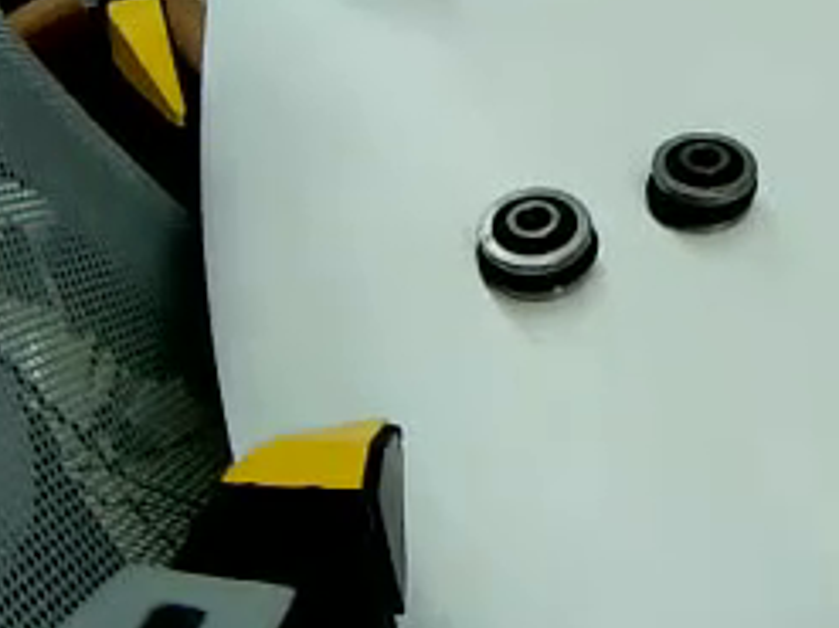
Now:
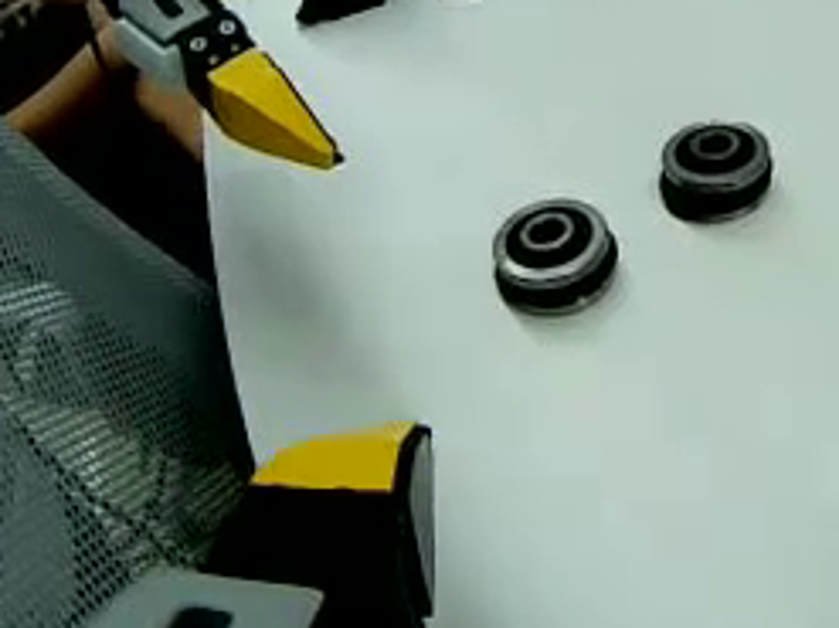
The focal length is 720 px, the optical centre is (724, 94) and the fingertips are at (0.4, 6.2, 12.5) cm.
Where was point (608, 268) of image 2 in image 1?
[588, 262]
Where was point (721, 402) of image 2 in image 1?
[684, 411]
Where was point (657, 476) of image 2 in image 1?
[616, 476]
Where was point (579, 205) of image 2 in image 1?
[566, 197]
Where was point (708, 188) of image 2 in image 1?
[694, 200]
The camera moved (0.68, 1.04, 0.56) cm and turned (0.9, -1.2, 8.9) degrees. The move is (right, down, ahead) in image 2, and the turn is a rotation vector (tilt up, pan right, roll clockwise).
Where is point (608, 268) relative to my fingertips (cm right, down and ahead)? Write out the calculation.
In image 1: (588, 262)
Lens distortion: small
With the camera's turn undone = (588, 262) rotated by (-0.9, 1.2, -8.9) degrees = (631, 291)
Shift in x = 631 − 608 = 23 px
Pixels from centre = 631 − 724 = -93 px
Depth = (focal length × move right − pixels from centre × move ahead) ÷ shift = (720 × 0.68 − (-93) × 0.56) ÷ 23 = (489.6 − (-52.08)) ÷ 23 = 541.68 ÷ 23 = 23.6 cm
Right of the camera ≈ -3.9 cm
Down from the camera ≈ 5.9 cm
From the fingertips = (right, down, depth) − fingertips = (-3.9, 5.9, 23.6) − (0.4, 6.2, 12.5) = (-4.3, -0.3, 11.1) cm
Would the fingertips close on that exact spot? no
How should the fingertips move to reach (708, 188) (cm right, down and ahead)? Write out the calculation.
In image 1: (694, 200)
Lens distortion: small
With the camera's turn undone = (694, 200) rotated by (-0.9, 1.2, -8.9) degrees = (727, 214)
Shift in y = 214 − 188 = 26 px
Pixels from centre = 214 − 94 = 120 px
Depth = (focal length × move down − pixels from centre × move ahead) ÷ shift = (720 × 1.04 − 120 × 0.56) ÷ 26 = (748.8 − 67.2) ÷ 26 = 681.6 ÷ 26 = 26.2 cm
Right of the camera = (x − centre x) × depth ÷ focal length = (708 − 724) × 26.2 ÷ 720 = -0.6 cm
Down from the camera = (y − centre y) × depth ÷ focal length = (188 − 94) × 26.2 ÷ 720 = 3.4 cm
From the fingertips = (right, down, depth) − fingertips = (-0.6, 3.4, 26.2) − (0.4, 6.2, 12.5) = (-1.0, -2.8, 13.7) cm
Would the fingertips close on that exact spot? no
